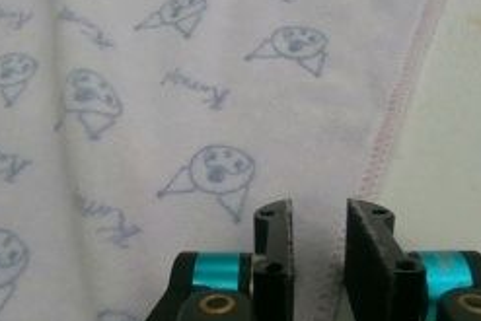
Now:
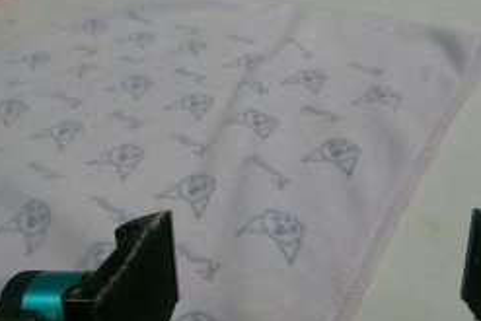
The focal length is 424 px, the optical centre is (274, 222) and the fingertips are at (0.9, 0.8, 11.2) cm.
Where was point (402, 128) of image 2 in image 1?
out of view
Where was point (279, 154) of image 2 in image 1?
out of view
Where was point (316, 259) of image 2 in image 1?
[348, 67]
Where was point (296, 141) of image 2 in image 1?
out of view
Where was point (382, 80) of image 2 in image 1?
out of view
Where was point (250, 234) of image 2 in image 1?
[262, 59]
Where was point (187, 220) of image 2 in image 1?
[175, 44]
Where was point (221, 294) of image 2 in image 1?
[238, 122]
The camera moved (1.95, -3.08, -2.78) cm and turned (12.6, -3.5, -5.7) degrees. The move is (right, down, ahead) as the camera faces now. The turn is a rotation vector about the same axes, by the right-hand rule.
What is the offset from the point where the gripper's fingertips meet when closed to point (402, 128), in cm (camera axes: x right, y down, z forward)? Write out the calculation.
In image 1: out of view, so can't triangulate
Depth ≈ 23.6 cm
Right of the camera = (x − centre x) × depth ÷ focal length = (402 − 274) × 23.6 ÷ 424 = 7.1 cm
Down from the camera = (y − centre y) × depth ÷ focal length = (128 − 222) × 23.6 ÷ 424 = -5.2 cm
Offset = (right, down, depth) − fingertips = (7.1, -5.2, 23.6) − (0.9, 0.8, 11.2) = (6.2, -6.0, 12.4) cm
Between the fingers? no
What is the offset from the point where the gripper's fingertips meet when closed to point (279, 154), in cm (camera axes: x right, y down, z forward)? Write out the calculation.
In image 1: out of view, so can't triangulate
Depth ≈ 22.5 cm
Right of the camera = (x − centre x) × depth ÷ focal length = (279 − 274) × 22.5 ÷ 424 = 0.3 cm
Down from the camera = (y − centre y) × depth ÷ focal length = (154 − 222) × 22.5 ÷ 424 = -3.6 cm
Offset = (right, down, depth) − fingertips = (0.3, -3.6, 22.5) − (0.9, 0.8, 11.2) = (-0.6, -4.4, 11.3) cm
Between the fingers? no
